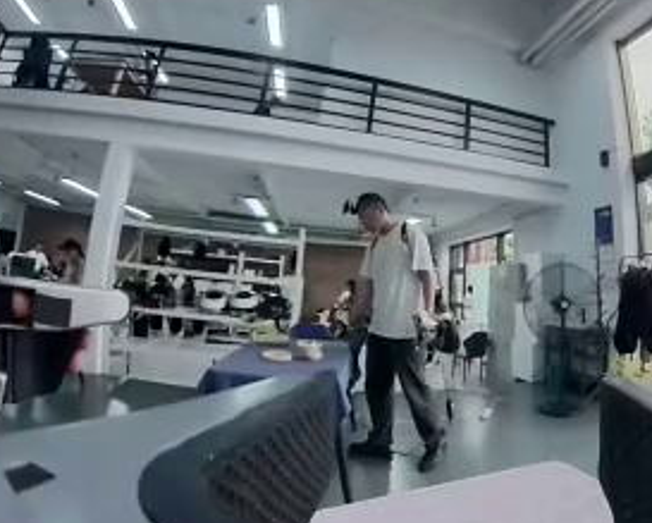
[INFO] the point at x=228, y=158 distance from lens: 3.73 metres
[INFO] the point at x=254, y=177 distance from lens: 5.05 metres
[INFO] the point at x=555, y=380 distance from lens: 3.18 metres
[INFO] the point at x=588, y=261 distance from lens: 3.27 metres
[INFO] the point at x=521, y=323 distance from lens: 3.98 metres
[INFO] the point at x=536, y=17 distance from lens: 3.92 metres
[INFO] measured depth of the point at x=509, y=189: 3.81 metres
